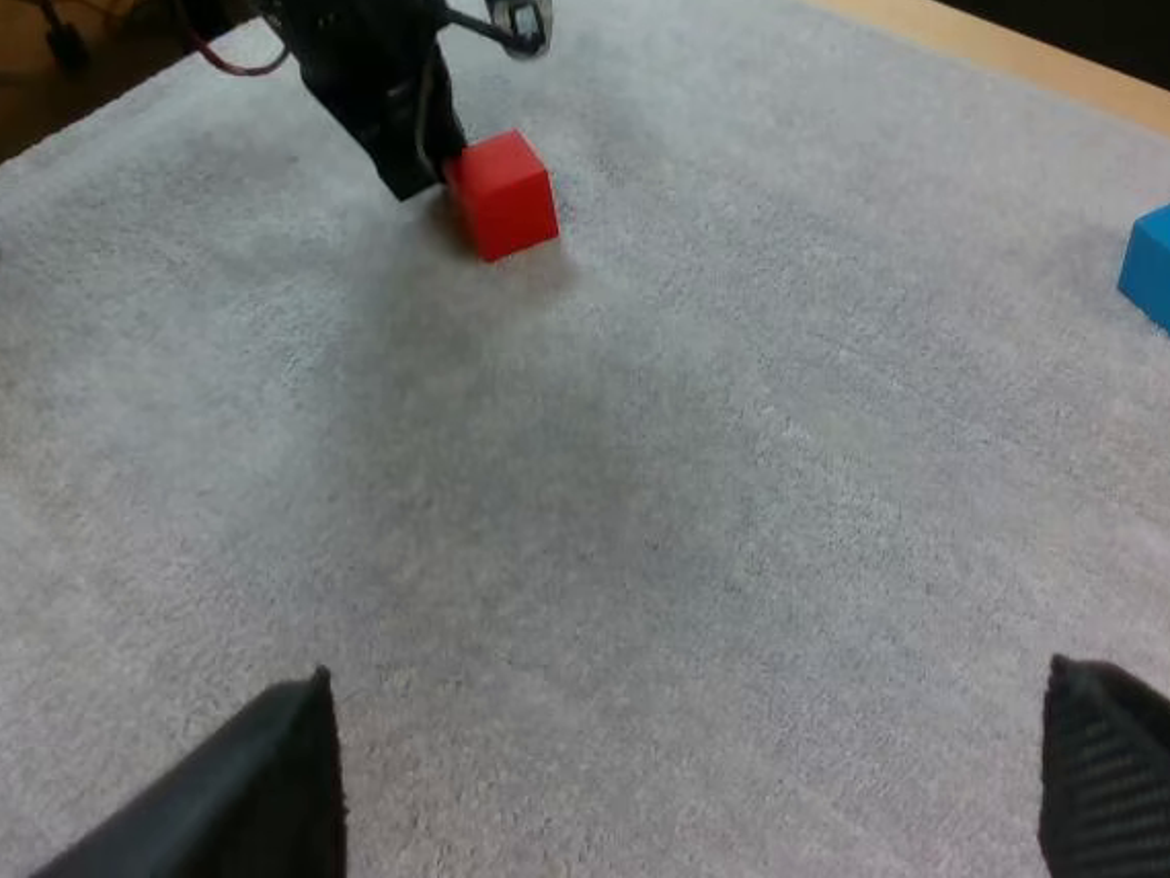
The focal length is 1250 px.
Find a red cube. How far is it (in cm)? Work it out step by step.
Position in the image: (503, 193)
Opposite edges: (484, 140), (521, 249)
Span in the image = √((521 − 484)² + (249 − 140)²) = 115 px
Real span ≈ 5.4 cm
Distance = focal length × real span / span in the image = 1250 × 5.4 / 115 = 58.7 cm
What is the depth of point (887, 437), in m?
0.510
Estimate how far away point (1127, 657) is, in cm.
43.8
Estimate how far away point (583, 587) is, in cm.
48.3
